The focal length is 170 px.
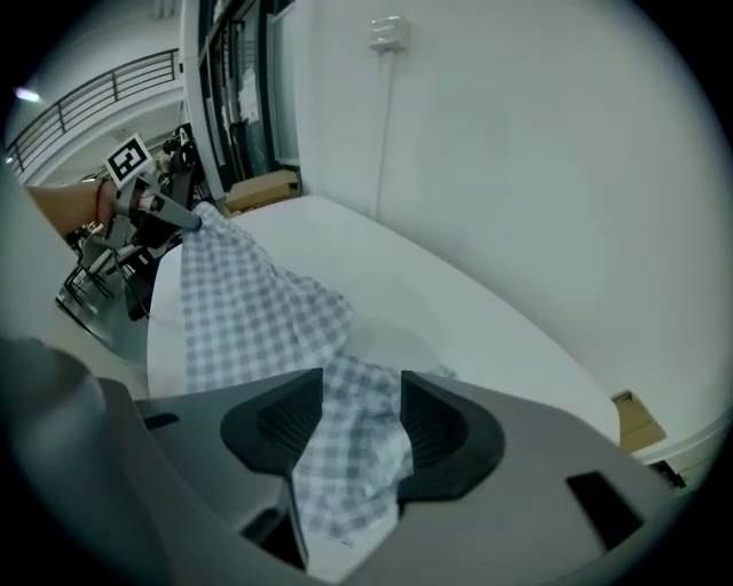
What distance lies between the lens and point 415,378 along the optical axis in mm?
79

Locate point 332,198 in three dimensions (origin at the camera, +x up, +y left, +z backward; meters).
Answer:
(0.339, 0.115, -0.607)

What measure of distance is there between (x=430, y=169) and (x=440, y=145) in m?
0.060

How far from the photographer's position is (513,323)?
263mm

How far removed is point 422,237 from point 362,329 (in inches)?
13.12

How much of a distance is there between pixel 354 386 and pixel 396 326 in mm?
107

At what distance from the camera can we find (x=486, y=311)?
0.920 feet

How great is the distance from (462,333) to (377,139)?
1.645 ft

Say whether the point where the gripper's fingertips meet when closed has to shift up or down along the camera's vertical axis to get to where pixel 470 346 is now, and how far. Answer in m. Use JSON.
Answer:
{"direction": "down", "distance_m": 0.035}

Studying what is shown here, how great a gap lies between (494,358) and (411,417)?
0.761 feet

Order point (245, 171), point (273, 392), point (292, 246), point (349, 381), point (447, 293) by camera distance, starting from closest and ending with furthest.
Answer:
point (273, 392) → point (349, 381) → point (447, 293) → point (292, 246) → point (245, 171)

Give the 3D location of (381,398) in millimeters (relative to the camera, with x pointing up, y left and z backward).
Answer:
(-123, -21, -173)

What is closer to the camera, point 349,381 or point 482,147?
point 349,381

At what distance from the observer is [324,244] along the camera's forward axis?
0.389 metres

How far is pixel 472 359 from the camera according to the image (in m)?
0.218

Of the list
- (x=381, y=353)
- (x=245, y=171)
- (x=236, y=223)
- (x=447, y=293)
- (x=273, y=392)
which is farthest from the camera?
(x=245, y=171)

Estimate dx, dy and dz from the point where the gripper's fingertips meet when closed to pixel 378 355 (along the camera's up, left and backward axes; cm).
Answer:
(-3.6, -2.7, -11.4)

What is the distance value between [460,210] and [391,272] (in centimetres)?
22.7

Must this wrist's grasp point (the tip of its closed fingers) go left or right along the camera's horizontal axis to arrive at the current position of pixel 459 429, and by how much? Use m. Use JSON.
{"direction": "right", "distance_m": 0.038}

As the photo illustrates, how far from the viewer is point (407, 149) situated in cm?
35.0

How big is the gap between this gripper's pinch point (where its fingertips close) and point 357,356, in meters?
0.117

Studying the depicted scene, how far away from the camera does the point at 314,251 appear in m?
0.370

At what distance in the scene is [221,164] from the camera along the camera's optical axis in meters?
2.213

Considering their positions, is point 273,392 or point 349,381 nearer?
point 273,392

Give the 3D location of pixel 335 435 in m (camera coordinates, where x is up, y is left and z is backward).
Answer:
(-0.148, 0.028, -0.142)

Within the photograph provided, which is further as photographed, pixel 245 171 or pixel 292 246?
pixel 245 171

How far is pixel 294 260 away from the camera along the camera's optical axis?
344 millimetres
